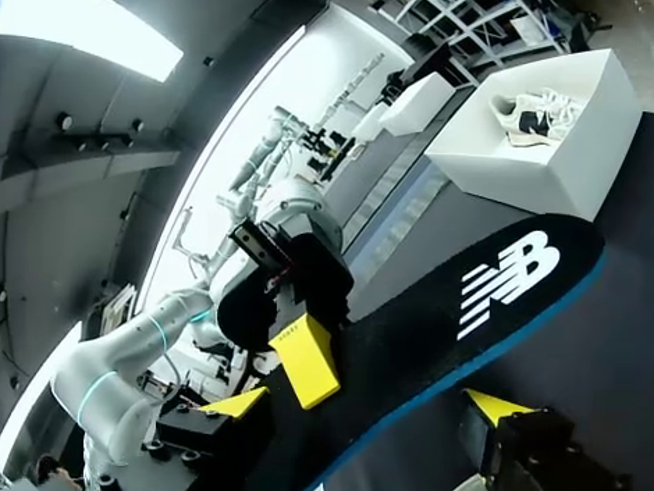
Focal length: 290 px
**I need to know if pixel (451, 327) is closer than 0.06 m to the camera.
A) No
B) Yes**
A)

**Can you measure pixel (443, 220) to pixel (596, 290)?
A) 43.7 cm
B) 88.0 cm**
A)

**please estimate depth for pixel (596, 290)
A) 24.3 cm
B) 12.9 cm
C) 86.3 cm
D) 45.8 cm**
A)

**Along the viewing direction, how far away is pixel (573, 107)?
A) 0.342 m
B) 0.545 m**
A)

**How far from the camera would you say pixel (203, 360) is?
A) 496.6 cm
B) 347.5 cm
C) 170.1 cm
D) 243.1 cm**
A)

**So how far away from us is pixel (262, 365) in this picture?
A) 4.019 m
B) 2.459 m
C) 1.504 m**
A)

